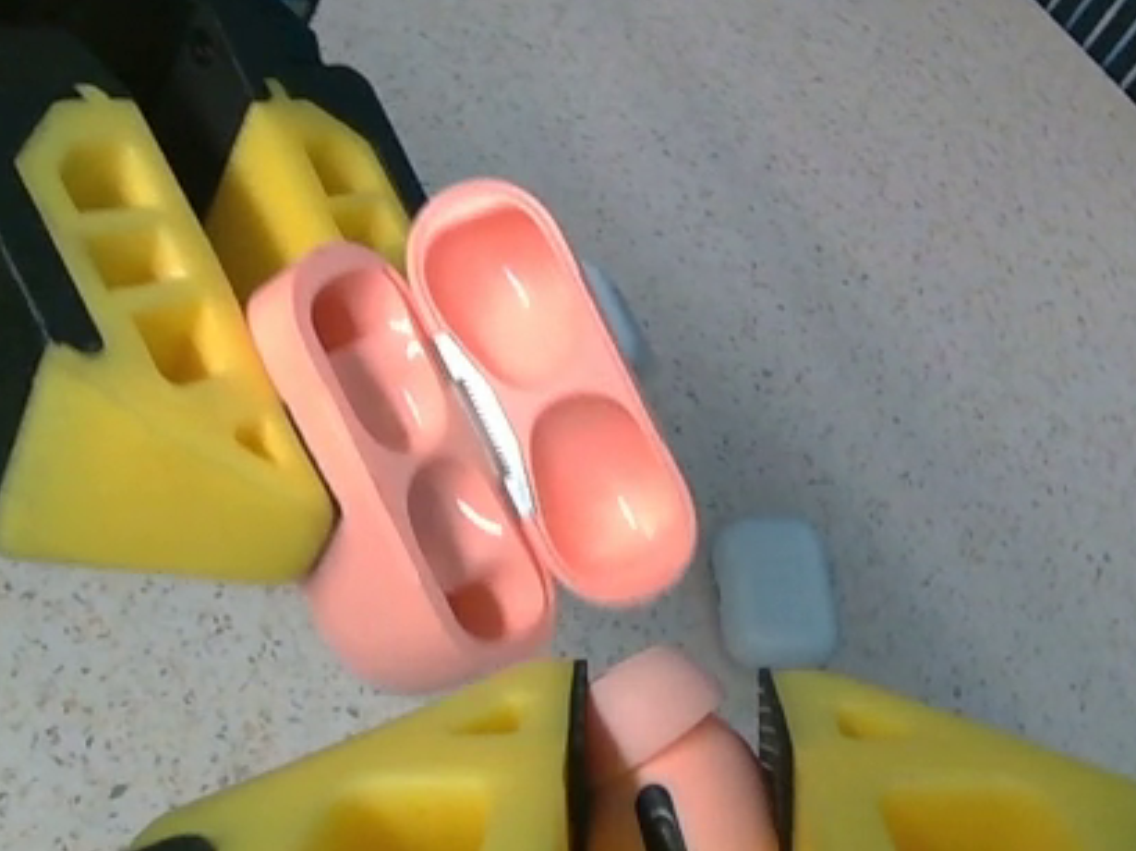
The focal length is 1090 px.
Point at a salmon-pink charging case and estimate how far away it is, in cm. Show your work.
Location: (461, 397)
Edges: (333, 495), (619, 360)
Apparent size = sqrt((619 - 333)^2 + (495 - 360)^2) = 316 px
Actual size ≈ 4.0 cm
Depth = focal length * actual size / apparent size = 1090 * 4.0 / 316 = 13.8 cm
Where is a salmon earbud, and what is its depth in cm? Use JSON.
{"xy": [682, 846], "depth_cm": 7.7}
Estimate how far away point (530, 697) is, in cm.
8.2
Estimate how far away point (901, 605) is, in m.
0.441
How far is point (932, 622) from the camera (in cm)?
44.0
